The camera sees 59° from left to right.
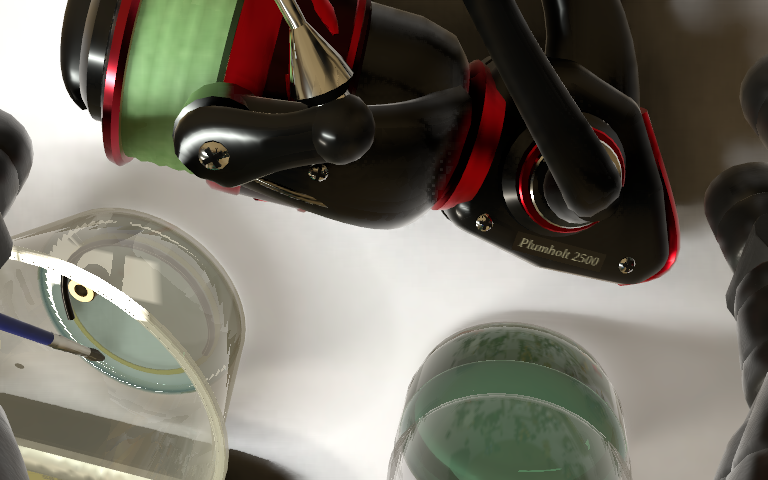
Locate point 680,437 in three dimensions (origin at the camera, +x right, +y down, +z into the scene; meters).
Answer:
(0.088, 0.059, 0.202)

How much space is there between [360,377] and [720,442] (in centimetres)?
10.9

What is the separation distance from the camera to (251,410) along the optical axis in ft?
0.76

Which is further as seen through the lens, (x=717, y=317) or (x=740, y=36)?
(x=717, y=317)

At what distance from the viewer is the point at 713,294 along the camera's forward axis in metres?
0.18

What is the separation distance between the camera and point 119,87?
110mm

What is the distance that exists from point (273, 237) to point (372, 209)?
8.9 cm

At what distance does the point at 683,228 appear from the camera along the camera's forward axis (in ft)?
0.56

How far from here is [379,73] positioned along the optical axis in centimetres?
11.8

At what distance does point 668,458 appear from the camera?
20.6cm

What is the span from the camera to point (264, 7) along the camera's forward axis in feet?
0.37

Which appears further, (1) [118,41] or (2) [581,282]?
(2) [581,282]

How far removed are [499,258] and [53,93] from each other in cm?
13.1

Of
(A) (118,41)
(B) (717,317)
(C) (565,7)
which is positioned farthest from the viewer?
(B) (717,317)

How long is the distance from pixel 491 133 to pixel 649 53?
5.2cm

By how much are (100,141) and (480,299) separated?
117 mm

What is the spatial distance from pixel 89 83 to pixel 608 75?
9.8 cm

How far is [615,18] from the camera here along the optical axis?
134 mm

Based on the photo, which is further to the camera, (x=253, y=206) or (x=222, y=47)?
(x=253, y=206)

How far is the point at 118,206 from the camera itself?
0.20 m

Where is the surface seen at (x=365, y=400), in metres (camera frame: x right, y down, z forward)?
(-0.006, 0.052, 0.220)

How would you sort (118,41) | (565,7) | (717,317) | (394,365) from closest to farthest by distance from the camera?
(118,41) < (565,7) < (717,317) < (394,365)

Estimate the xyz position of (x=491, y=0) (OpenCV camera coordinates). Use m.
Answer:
(0.015, -0.034, 0.096)
